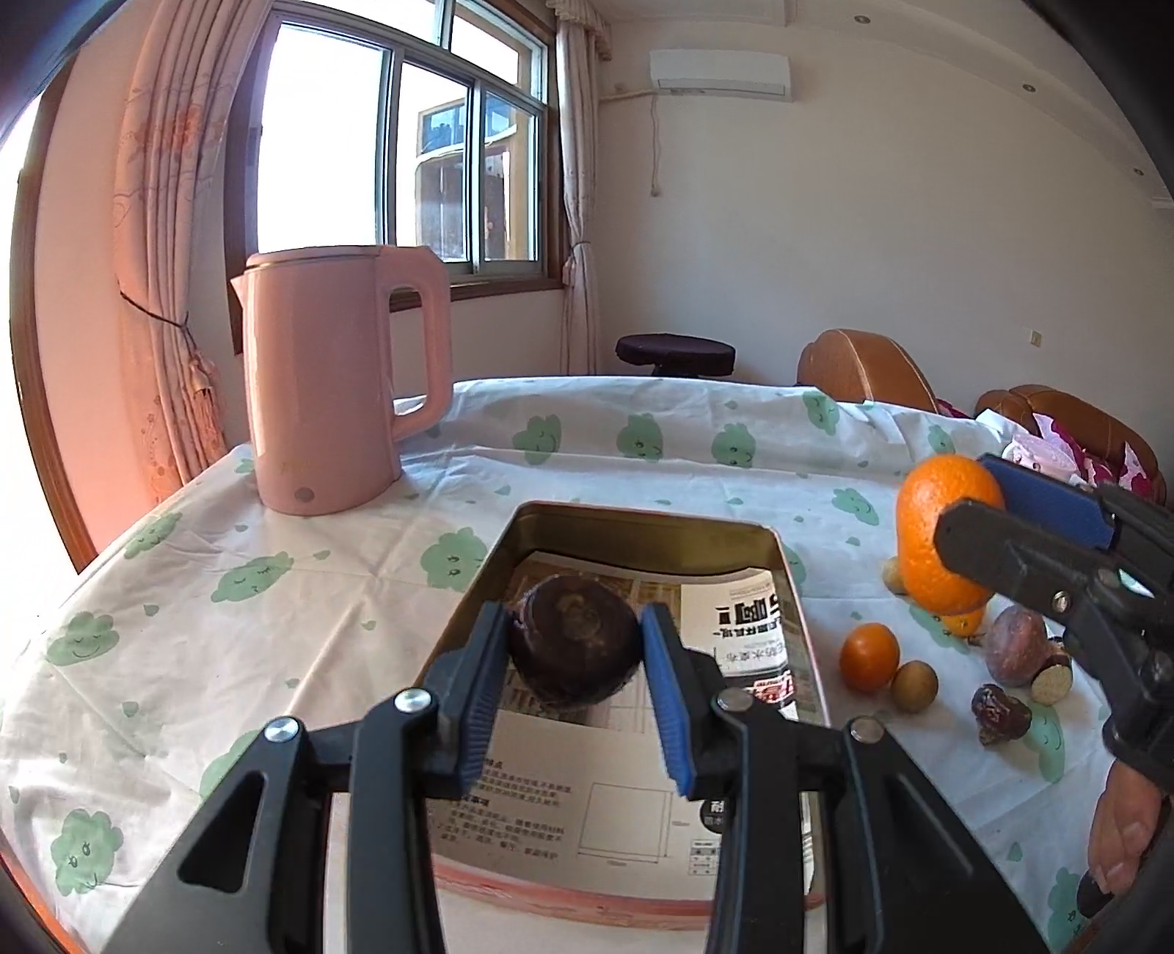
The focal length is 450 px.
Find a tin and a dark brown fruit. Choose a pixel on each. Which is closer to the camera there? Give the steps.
Tin: at (660, 550), depth ≈ 26.1 cm
Dark brown fruit: at (575, 645), depth ≈ 10.9 cm
Compare the depths: 10.9 < 26.1
Closer to the camera: dark brown fruit
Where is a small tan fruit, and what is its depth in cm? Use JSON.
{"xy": [913, 685], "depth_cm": 15.9}
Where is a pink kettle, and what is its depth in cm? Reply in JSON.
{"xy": [331, 380], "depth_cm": 30.2}
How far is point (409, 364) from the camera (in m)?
1.364
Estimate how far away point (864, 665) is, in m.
0.174
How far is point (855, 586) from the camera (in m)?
0.254
